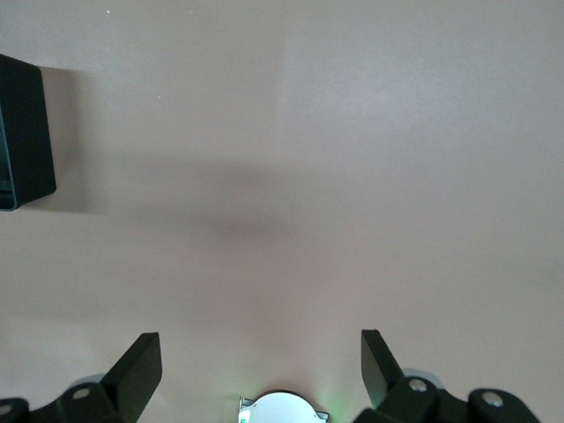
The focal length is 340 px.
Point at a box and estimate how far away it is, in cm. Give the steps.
Position in the image: (22, 133)
Opposite edges: (28, 63), (28, 203)
Size in pixels = 203 - 63 = 140 px
Physical size ≈ 22.6 cm
Distance from the camera = focal length × physical size / size in pixels = 340 × 22.6 / 140 = 54.9 cm
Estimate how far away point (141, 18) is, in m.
0.547
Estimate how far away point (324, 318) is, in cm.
65.5
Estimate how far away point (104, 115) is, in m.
0.594
